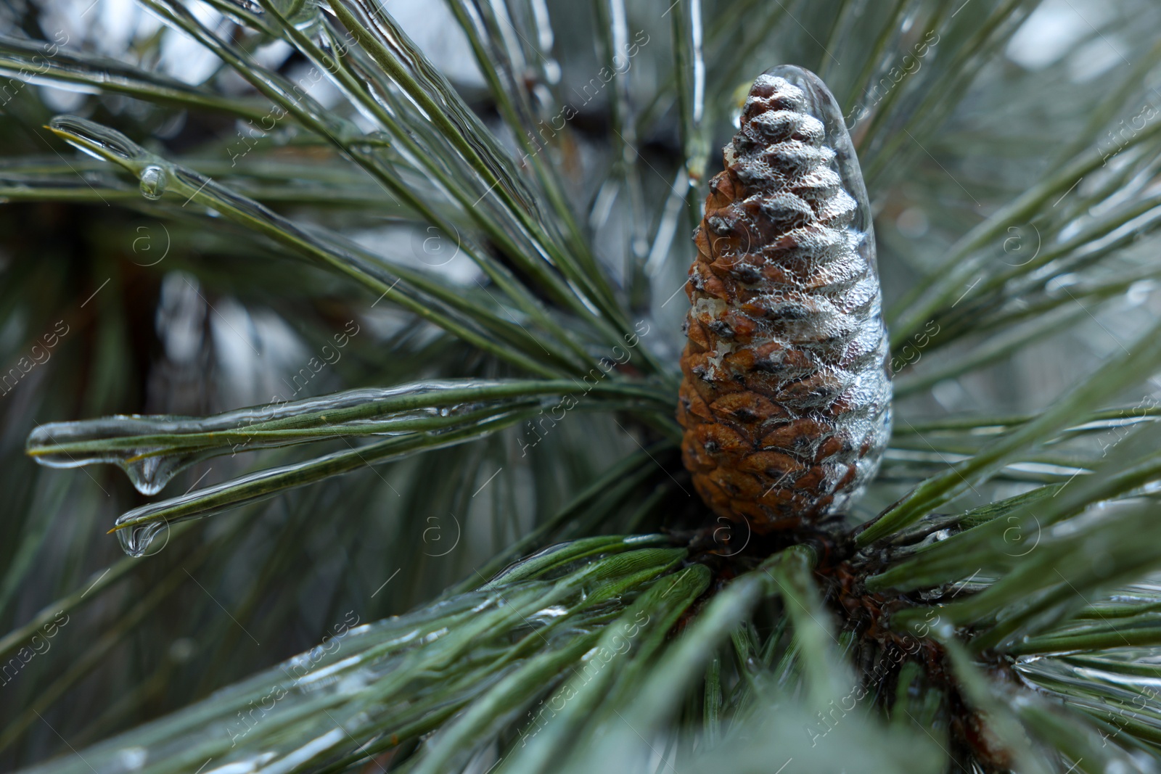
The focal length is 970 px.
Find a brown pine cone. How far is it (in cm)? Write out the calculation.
Location: (786, 319)
Opposite edges: (779, 528), (793, 69)
Size in pixels = √((793 − 779)² + (528 − 69)²) = 459 px
True size ≈ 6.3 cm
Distance from the camera = focal length × true size ÷ size in pixels = 970 × 6.3 ÷ 459 = 13.3 cm
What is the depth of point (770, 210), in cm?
12.8
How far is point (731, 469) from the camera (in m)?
0.14
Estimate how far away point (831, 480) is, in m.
0.14
